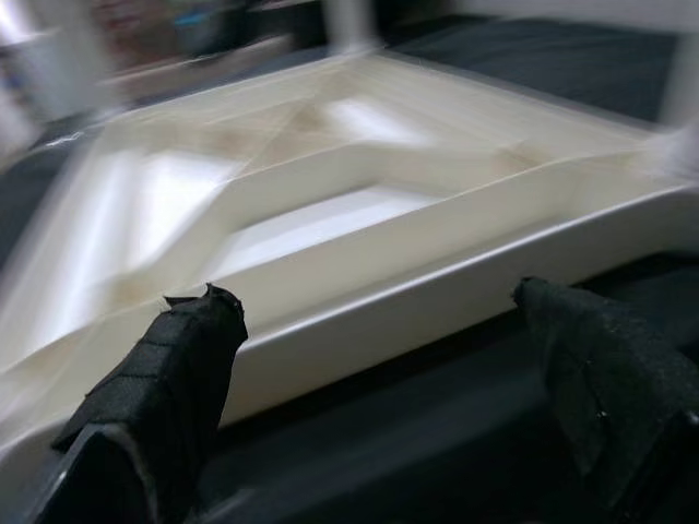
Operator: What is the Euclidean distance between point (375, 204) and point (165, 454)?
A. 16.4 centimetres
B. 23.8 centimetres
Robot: B. 23.8 centimetres
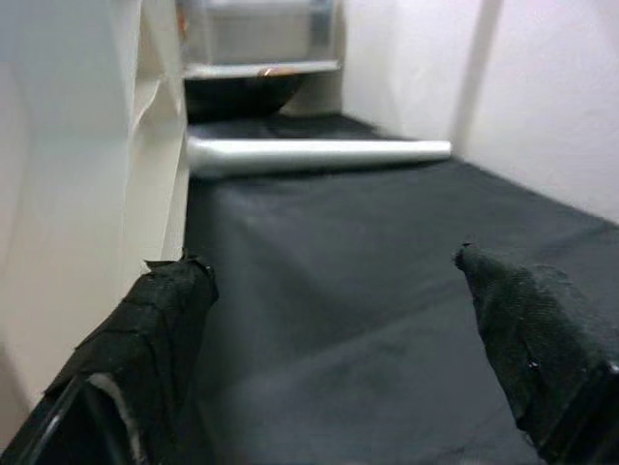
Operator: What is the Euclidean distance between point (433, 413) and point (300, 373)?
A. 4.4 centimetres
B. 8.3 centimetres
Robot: B. 8.3 centimetres
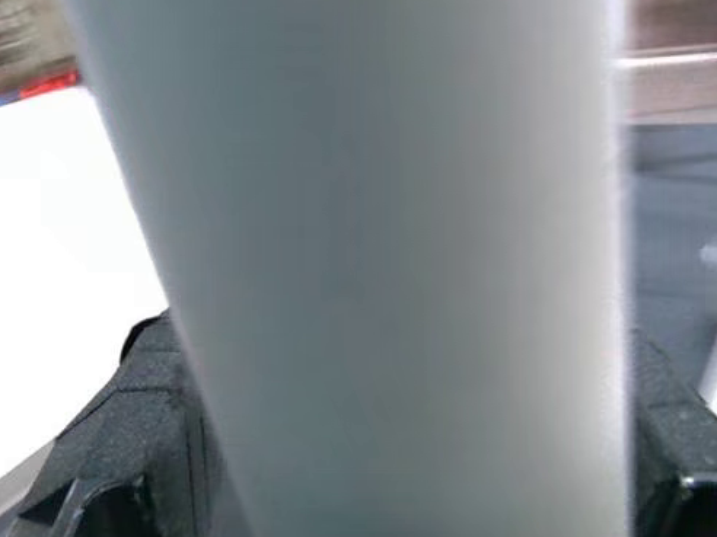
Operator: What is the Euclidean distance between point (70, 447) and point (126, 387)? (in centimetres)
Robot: 0.9 centimetres.
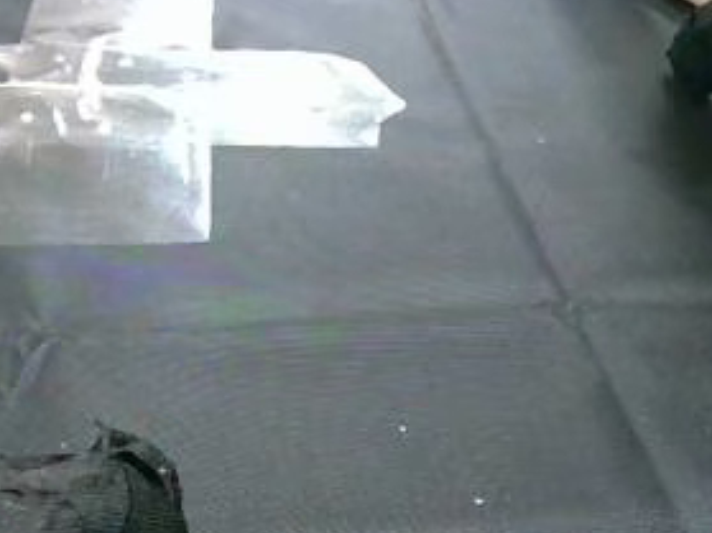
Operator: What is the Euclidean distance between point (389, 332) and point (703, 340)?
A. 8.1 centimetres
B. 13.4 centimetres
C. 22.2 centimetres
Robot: A. 8.1 centimetres
